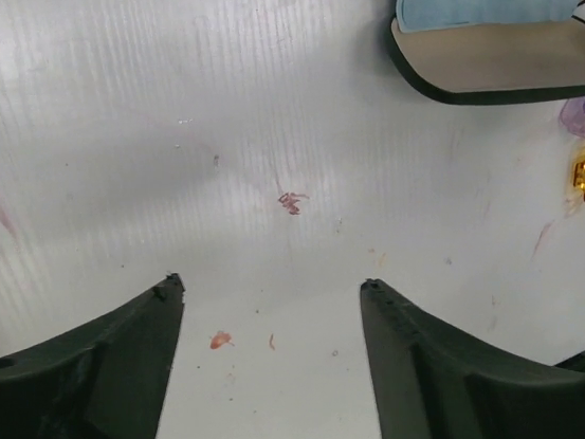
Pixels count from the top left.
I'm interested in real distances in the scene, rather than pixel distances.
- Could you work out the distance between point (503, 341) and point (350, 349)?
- 163 millimetres
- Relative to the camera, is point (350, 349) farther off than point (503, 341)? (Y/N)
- N
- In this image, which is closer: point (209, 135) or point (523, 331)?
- Point (209, 135)
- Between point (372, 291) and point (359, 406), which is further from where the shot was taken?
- Point (359, 406)
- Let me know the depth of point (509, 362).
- 74 millimetres
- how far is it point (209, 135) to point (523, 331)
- 331 millimetres
